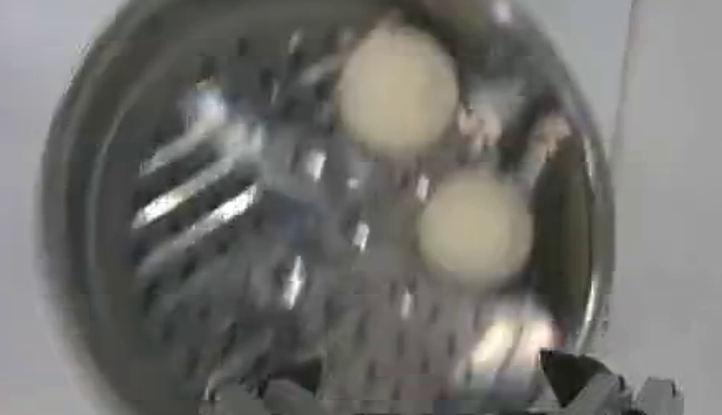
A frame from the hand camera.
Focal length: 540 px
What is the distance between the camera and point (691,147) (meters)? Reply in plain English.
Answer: In camera coordinates, point (691,147) has a depth of 0.587 m.
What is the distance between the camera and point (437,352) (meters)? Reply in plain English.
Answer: The z-distance from the camera to point (437,352) is 0.342 m.
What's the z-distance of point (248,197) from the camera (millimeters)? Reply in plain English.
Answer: Point (248,197) has a depth from the camera of 327 mm.
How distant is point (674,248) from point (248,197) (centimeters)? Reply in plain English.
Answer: The estimated distance from point (674,248) to point (248,197) is 47.2 cm.
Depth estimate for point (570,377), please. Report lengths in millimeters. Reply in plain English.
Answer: From the viewpoint of this photo, point (570,377) is 156 mm away.
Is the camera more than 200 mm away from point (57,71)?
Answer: yes
